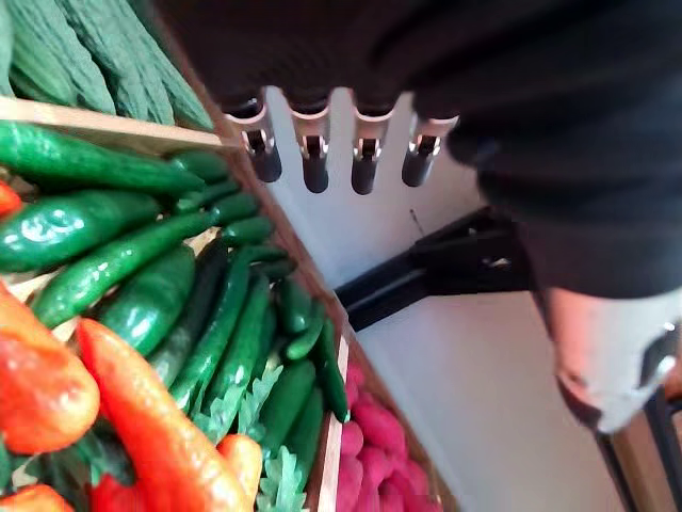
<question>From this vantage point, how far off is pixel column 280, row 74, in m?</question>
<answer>0.071 m.</answer>
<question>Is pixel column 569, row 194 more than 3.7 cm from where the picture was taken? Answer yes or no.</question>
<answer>Yes.</answer>
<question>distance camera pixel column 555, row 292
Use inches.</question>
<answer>Maybe 3.6 in.</answer>
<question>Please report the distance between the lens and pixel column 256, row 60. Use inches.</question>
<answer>2.7 in or so.</answer>
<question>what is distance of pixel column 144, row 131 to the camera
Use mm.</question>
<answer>Roughly 325 mm.</answer>
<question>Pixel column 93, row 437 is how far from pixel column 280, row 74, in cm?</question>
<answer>Around 17.9 cm, point to point.</answer>
